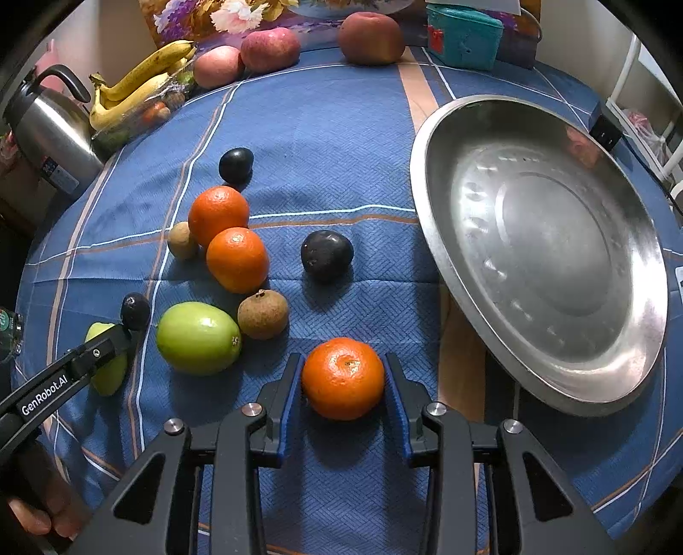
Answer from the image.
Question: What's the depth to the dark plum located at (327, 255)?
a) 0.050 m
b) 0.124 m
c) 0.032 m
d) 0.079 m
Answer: b

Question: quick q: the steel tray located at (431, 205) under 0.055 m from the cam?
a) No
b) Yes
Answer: a

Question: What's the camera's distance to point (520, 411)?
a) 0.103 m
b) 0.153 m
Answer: a

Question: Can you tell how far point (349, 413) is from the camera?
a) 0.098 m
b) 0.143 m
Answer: a

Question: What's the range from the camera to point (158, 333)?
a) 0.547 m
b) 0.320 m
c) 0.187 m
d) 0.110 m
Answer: d

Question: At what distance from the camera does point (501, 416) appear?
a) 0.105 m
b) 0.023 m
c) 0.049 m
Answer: a

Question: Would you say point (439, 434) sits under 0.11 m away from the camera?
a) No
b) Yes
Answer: b

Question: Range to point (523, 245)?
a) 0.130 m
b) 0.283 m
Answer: a

